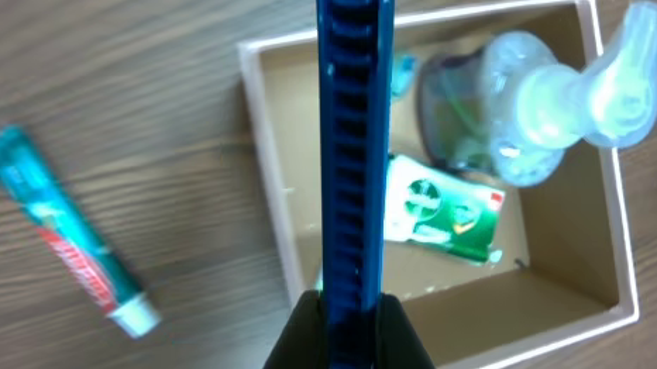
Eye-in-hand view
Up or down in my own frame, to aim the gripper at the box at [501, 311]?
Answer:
down
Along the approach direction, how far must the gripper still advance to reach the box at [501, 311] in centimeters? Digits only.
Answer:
15.3
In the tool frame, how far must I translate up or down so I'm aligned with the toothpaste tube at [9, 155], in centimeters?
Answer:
down: 4.8
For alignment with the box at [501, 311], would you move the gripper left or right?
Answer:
right
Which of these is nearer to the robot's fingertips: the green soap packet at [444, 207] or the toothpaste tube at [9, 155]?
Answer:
green soap packet
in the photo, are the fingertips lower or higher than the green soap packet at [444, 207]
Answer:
lower
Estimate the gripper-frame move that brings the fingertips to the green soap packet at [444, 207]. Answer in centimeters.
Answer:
right: 5.9 / down: 9.8 / forward: 19.0
